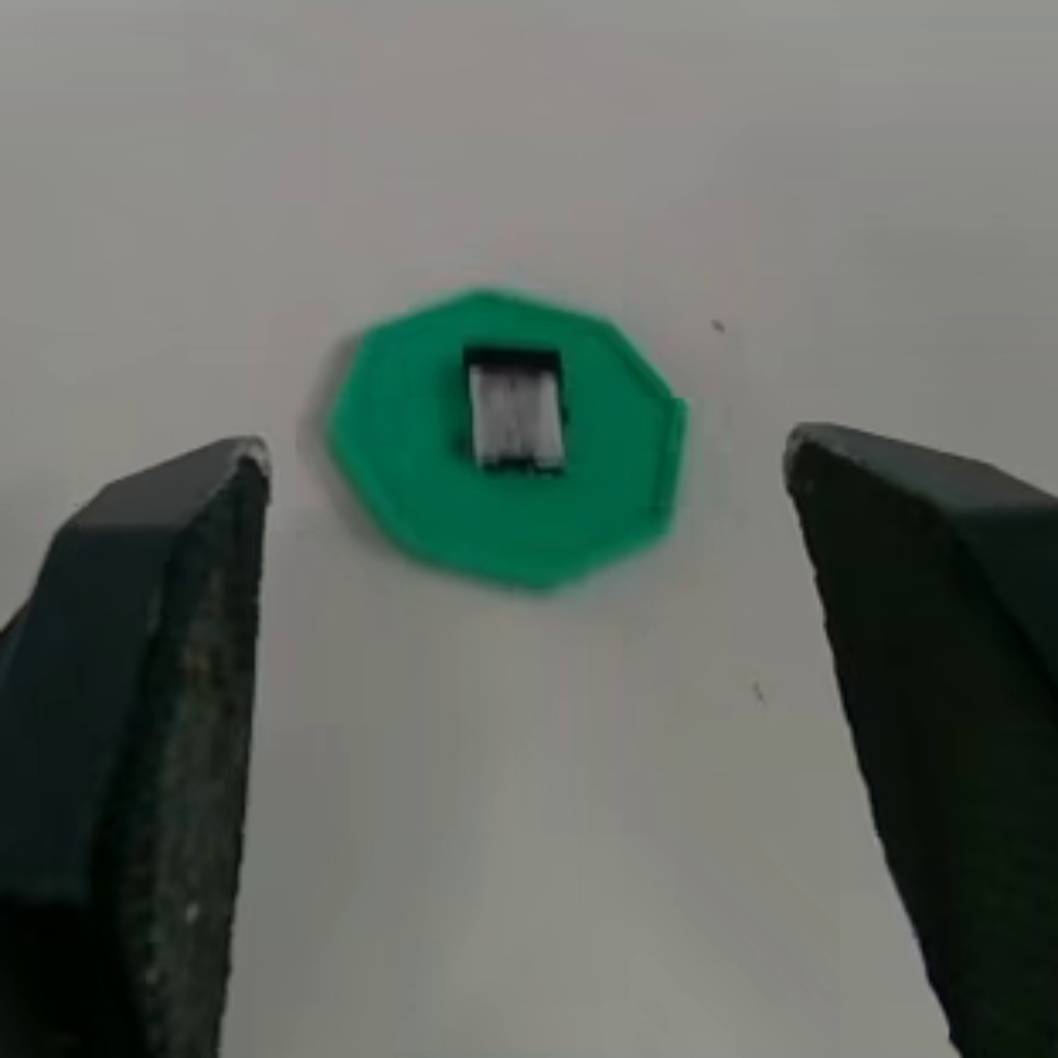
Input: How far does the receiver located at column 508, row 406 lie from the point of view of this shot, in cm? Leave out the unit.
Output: 18.8
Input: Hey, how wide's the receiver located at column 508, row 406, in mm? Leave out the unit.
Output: 13
